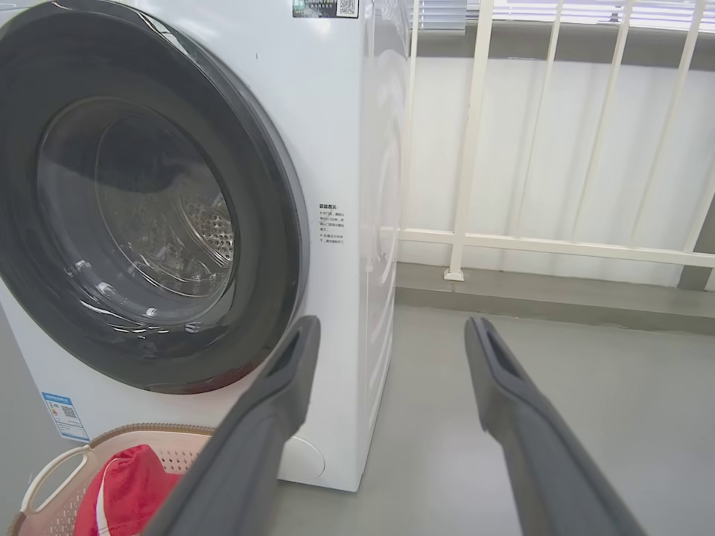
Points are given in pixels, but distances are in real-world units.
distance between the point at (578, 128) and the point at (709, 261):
0.687m.
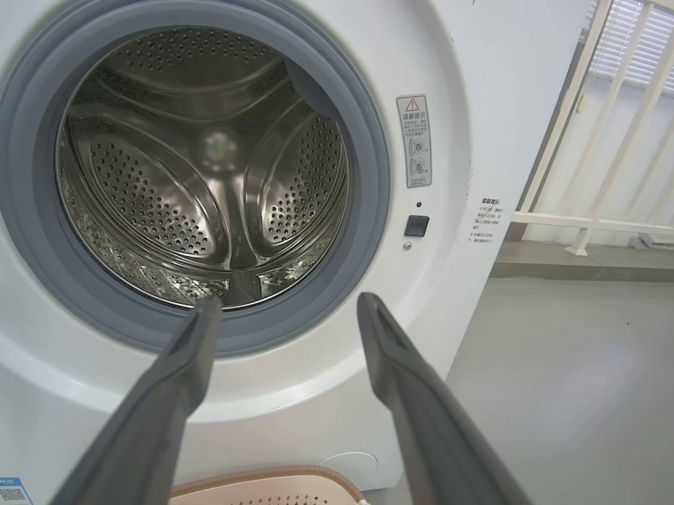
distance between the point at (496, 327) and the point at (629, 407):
0.369m.
